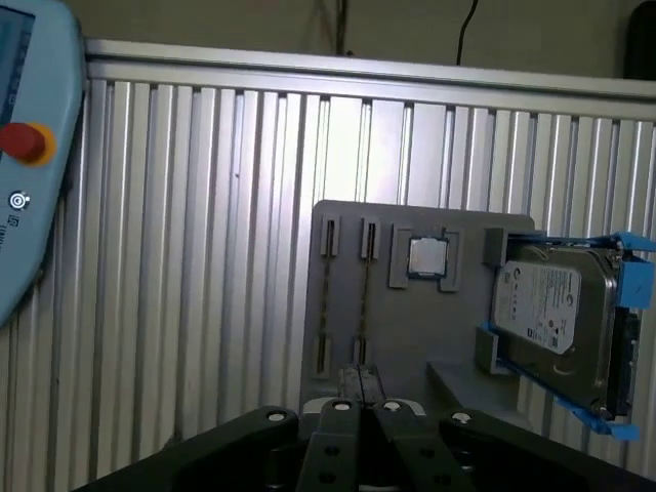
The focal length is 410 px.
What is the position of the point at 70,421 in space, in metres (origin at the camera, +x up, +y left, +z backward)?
(-0.165, 0.250, -0.387)

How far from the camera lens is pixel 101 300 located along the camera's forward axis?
386mm

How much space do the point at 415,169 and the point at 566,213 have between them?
152 mm

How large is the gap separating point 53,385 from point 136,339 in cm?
9.6

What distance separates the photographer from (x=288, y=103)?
0.37 meters

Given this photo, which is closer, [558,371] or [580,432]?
[558,371]

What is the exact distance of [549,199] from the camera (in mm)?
383

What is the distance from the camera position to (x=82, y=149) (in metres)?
0.37

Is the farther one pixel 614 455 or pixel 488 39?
pixel 488 39

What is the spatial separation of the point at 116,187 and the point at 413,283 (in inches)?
11.44

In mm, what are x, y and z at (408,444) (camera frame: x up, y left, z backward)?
(-42, -17, -88)

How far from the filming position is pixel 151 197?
1.247 ft

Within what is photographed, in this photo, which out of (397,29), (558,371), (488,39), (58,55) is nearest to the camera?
(558,371)

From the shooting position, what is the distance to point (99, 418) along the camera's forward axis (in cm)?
38.8

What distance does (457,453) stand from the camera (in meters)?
0.10

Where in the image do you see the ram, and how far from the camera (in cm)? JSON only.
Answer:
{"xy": [326, 297], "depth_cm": 37.3}

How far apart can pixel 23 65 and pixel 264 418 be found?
396 mm

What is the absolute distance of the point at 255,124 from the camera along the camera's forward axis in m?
0.38

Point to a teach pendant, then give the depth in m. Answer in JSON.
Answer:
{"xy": [30, 175], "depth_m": 0.343}

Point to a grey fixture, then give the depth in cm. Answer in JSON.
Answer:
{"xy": [379, 339], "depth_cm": 37.6}
